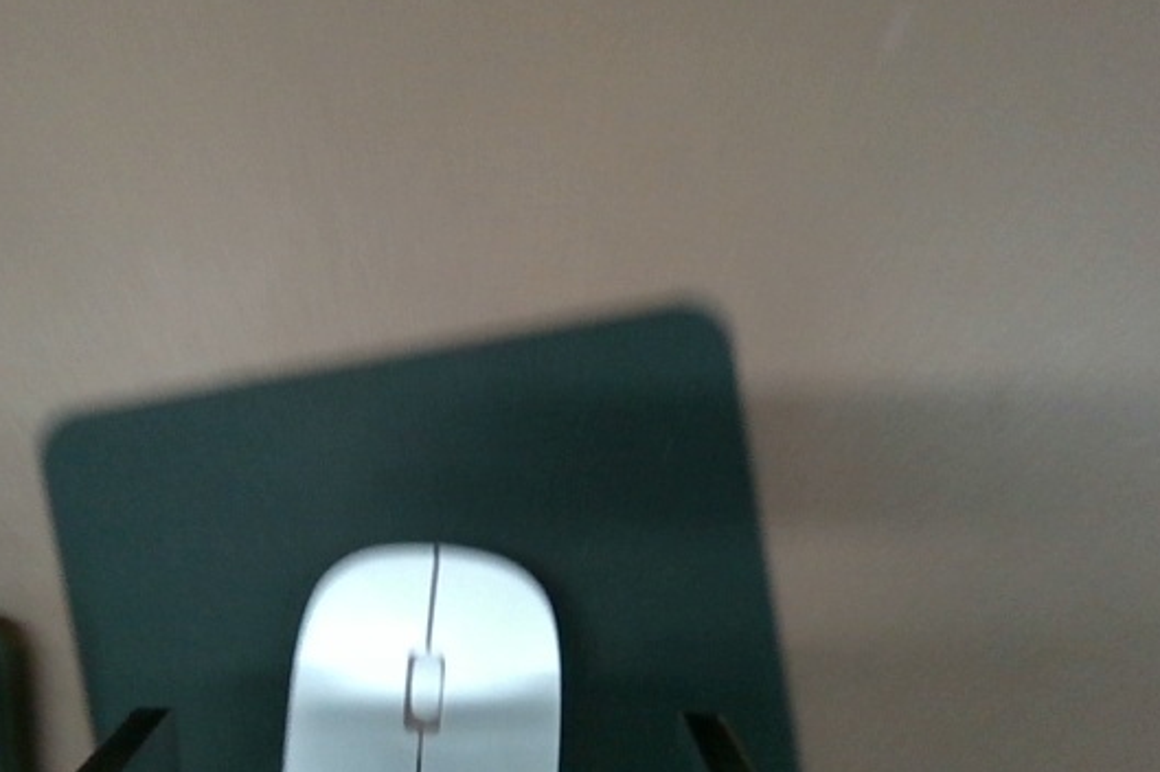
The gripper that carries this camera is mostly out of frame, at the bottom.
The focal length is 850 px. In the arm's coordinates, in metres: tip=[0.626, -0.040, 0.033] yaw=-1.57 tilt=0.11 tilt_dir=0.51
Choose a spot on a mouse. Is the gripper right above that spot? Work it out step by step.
Mouse: at (424, 727)
Where the gripper would land: (436, 731)
Offset right in the picture ≈ -0.003 m
Offset up in the picture ≈ 0.001 m
Picture right, in the arm's axes = (cos(yaw), sin(yaw)) = (cos(-1.57), sin(-1.57)) = (0.001, -1.000)
Picture up, in the arm's axes = (-sin(yaw), cos(yaw)) = (1.000, 0.001)
Move = offset right * picture right + offset up * picture up = -0.003 * (0.001, -1.000) + 0.001 * (1.000, 0.001) = (0.001, 0.003) m
New position = tip + move = (0.626, -0.040) + (0.001, 0.003) = (0.627, -0.037) m
Distance to move = sqrt(0.001^2 + 0.003^2) = 0.003 m
Lined up (within 0.02 m)? 0.003 < 0.02, so yes
